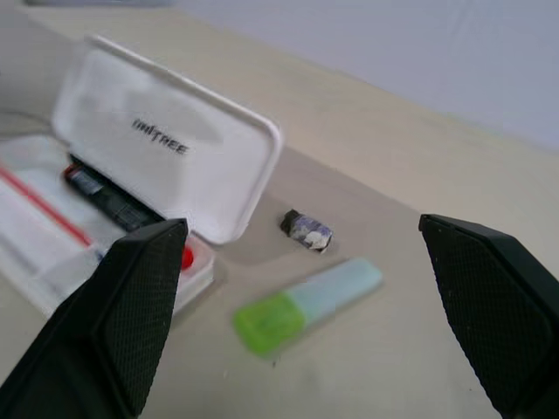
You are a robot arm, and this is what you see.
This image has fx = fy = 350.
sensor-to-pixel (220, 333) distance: 20cm
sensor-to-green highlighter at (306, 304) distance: 20cm
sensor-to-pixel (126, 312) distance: 6cm
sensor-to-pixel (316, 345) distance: 20cm
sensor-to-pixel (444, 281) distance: 9cm
